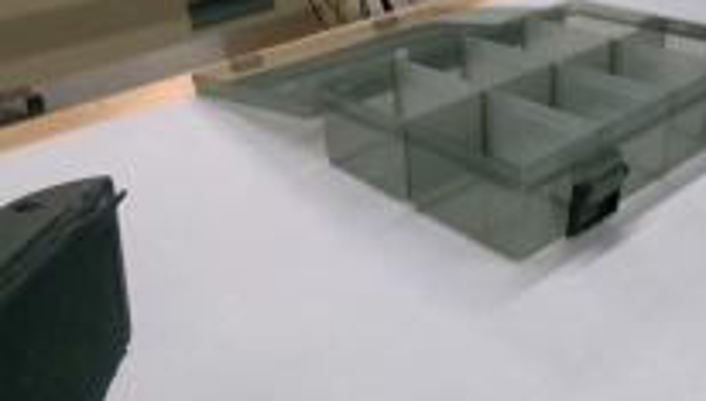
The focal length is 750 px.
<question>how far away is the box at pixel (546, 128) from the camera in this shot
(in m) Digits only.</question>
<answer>0.302</answer>
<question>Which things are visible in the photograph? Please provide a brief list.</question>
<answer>Compartmented plastic box, white tabletop, dark gripper part, cables.</answer>
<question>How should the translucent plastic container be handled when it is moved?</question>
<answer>Close the lid first and keep it level.</answer>
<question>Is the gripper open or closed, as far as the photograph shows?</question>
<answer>Unclear; only one dark part is visible.</answer>
